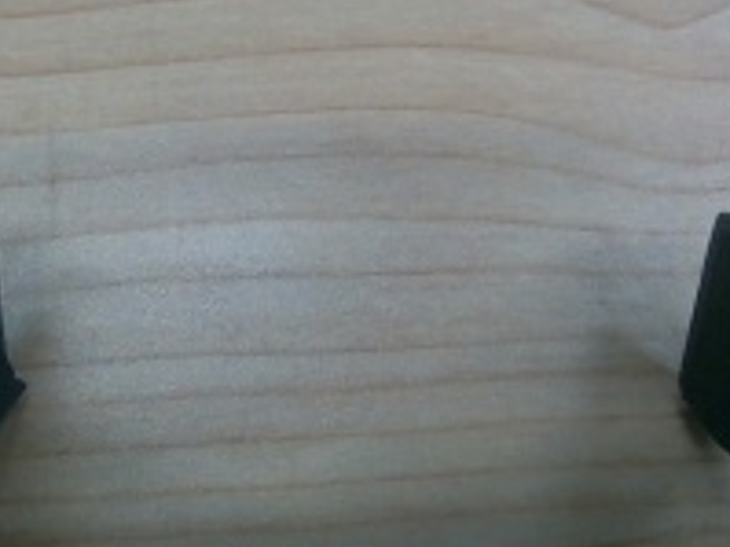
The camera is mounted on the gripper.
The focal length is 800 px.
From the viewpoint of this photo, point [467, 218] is eleven centimetres away.
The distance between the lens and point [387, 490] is ten centimetres.
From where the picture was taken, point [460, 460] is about ten centimetres away.
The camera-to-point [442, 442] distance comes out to ten centimetres.
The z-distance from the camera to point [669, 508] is ten centimetres.
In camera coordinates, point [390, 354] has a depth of ten centimetres.
